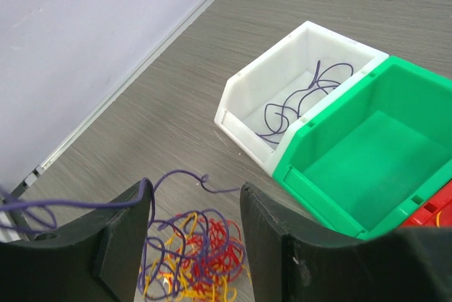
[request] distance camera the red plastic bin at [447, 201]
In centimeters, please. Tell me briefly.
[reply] The range from the camera to the red plastic bin at [447, 201] is 21.1 cm.
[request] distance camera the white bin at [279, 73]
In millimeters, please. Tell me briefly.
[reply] Relative to the camera, the white bin at [279, 73] sits at a depth of 389 mm.
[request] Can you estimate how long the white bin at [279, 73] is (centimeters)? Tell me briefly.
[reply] Physically, the white bin at [279, 73] is about 18.7 cm in length.
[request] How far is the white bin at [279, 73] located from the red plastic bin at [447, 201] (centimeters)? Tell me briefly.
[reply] Straight-line distance, the white bin at [279, 73] to the red plastic bin at [447, 201]: 24.8 cm.
